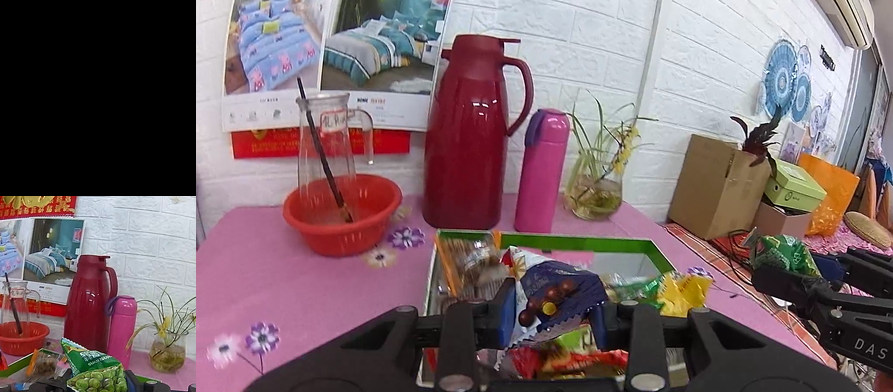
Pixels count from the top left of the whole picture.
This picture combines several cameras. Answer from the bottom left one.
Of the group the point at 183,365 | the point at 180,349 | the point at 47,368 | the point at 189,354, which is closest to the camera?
the point at 47,368

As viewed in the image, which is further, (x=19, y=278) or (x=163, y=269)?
(x=19, y=278)

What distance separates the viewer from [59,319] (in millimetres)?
684

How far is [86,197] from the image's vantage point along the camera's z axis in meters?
0.631

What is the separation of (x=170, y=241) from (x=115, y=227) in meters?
0.180

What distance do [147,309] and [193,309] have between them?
152mm

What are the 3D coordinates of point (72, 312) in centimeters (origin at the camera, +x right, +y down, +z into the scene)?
(-7.2, 5.1, 56.9)

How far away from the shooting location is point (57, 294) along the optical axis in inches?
25.88

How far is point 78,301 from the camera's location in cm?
55.9

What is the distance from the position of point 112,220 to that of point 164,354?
43.3cm

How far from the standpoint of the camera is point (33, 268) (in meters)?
0.665

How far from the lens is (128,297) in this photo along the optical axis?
0.496 m

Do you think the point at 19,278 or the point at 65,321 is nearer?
the point at 65,321

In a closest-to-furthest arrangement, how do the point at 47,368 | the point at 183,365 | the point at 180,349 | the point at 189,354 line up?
the point at 47,368
the point at 180,349
the point at 183,365
the point at 189,354

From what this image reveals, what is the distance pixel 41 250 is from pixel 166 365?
1.718 ft

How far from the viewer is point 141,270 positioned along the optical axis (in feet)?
2.059

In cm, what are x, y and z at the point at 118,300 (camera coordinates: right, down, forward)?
(5.0, 1.5, 49.4)

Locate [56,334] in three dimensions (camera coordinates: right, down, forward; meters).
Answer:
(-0.145, 0.138, 0.692)

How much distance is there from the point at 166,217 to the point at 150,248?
0.119m

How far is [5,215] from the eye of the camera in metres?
0.676

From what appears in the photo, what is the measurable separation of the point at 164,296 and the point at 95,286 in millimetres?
226

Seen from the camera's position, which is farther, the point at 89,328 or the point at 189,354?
the point at 189,354

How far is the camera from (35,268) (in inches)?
26.13
